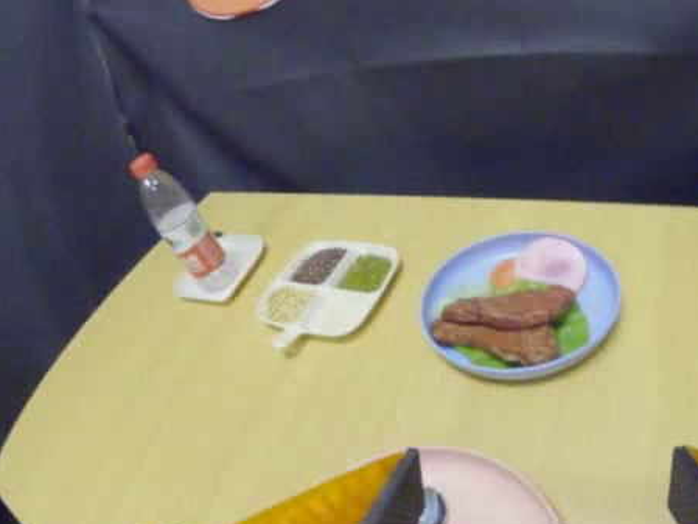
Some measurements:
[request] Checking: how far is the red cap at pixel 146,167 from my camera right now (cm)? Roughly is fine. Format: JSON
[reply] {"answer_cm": 59}
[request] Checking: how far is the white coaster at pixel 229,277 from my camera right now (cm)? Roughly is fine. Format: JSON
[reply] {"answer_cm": 68}
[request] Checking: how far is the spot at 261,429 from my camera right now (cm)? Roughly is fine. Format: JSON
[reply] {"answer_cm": 49}
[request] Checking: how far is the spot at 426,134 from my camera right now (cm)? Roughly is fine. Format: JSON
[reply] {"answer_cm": 77}
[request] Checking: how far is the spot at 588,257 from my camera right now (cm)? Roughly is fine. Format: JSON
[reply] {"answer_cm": 48}
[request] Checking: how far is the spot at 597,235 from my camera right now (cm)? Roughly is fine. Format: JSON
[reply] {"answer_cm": 53}
